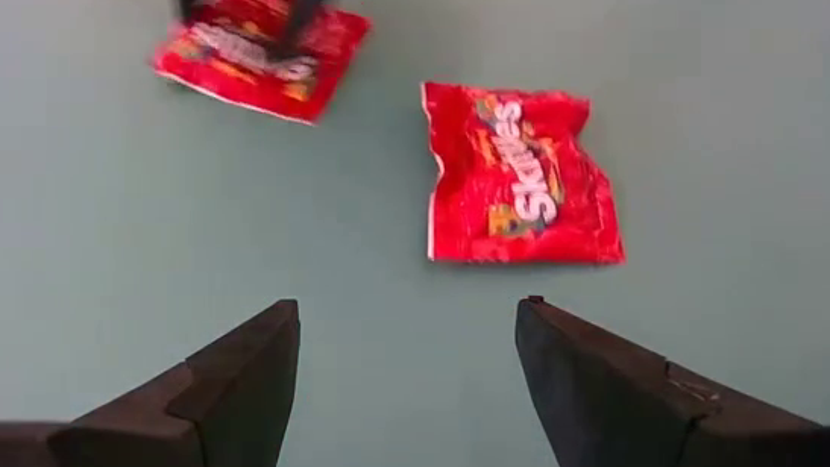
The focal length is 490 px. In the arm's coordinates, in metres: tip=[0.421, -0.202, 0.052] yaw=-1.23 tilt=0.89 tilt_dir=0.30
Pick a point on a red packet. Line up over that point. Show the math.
Red packet: pixel (211, 56)
Going straight down, the gripper lands at: (391, 377)
Error right in the image ≈ -0.073 m
Error up in the image ≈ 0.132 m
Image right, in the arm's axes = (cos(yaw), sin(yaw)) = (cos(-1.23), sin(-1.23)) = (0.334, -0.942)
Image up, in the arm's axes = (-sin(yaw), cos(yaw)) = (0.942, 0.334)
Move = error right × image right + error up × image up = -0.073 × (0.334, -0.942) + 0.132 × (0.942, 0.334) = (0.100, 0.113) m
New position = tip + move = (0.421, -0.202) + (0.100, 0.113) = (0.521, -0.089) m
Length of the move = √(0.100² + 0.113²) = 0.151 m
Lined up to begin with (within 0.02 m)? 0.151 ≥ 0.02, so no
